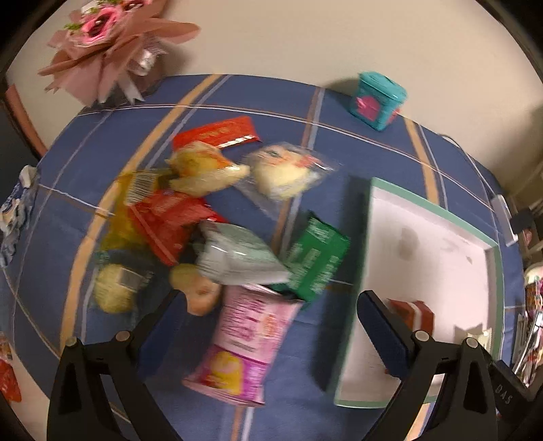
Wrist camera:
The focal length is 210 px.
A gripper closing on the green pack seen at (315, 256) needs an opening of about 4.3cm.
The red pack seen at (236, 130) has a depth from the camera of 25.1cm.
The estimated depth of the green pack seen at (315, 256) from the camera is 17.2cm.
From where the picture was taken, the barcode seen at (142, 186) is about 17.2cm away.
